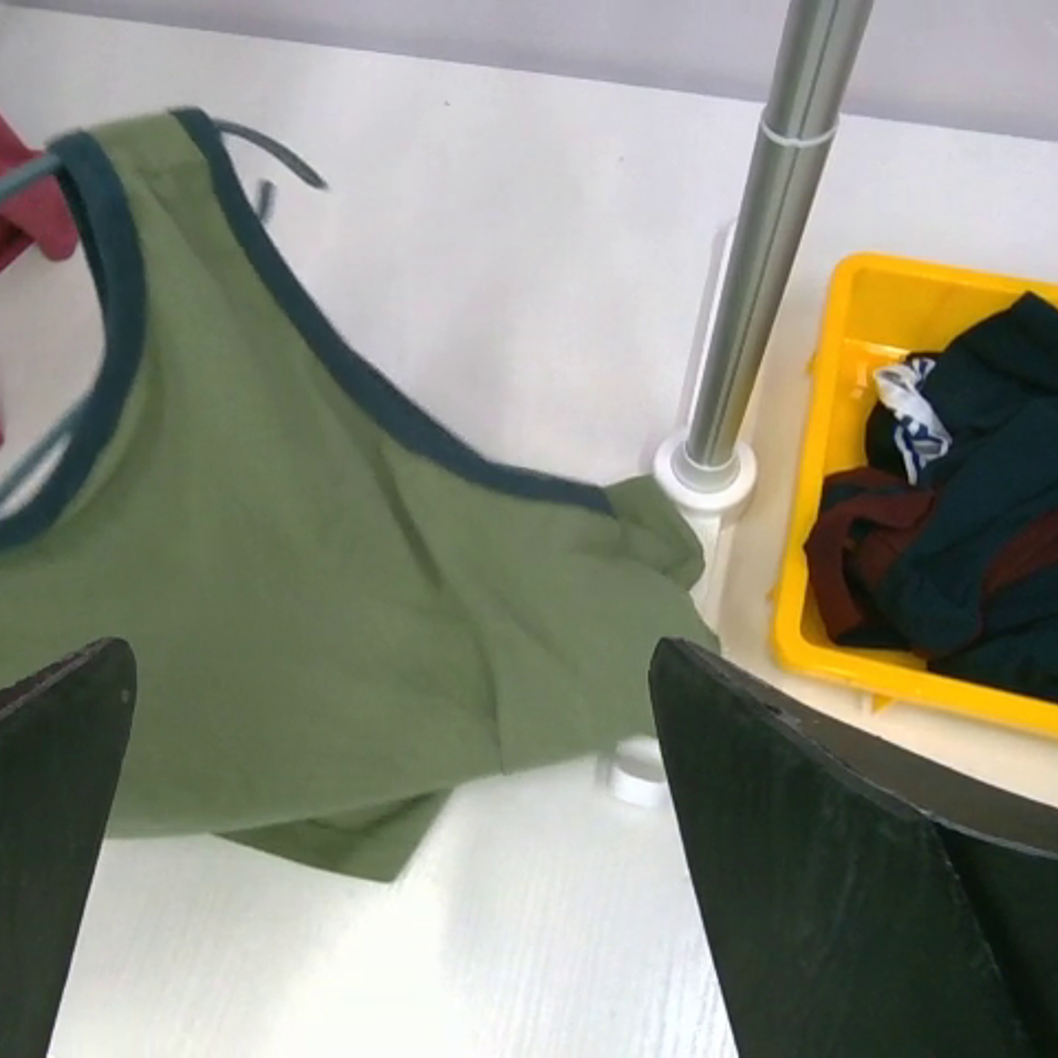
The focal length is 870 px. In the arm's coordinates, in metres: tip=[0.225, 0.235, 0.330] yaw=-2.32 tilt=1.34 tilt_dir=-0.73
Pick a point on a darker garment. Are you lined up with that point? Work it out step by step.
Darker garment: at (977, 571)
Going straight down, the gripper lands at: (472, 862)
Gap right in the image: about 0.246 m
Gap up in the image: about 0.118 m
Image right, in the arm's axes = (cos(yaw), sin(yaw)) = (cos(-2.32), sin(-2.32)) = (-0.681, -0.732)
Image up, in the arm's axes = (-sin(yaw), cos(yaw)) = (0.732, -0.681)
Move = gap right * image right + gap up * image up = 0.246 * (-0.681, -0.732) + 0.118 * (0.732, -0.681) = (-0.081, -0.260) m
Target = tip + move = (0.225, 0.235) + (-0.081, -0.260) = (0.144, -0.025) m
Distance to move = sqrt((-0.081)^2 + (-0.260)^2) = 0.272 m
Lined up (within 0.02 m)? 0.272 >= 0.02, so no
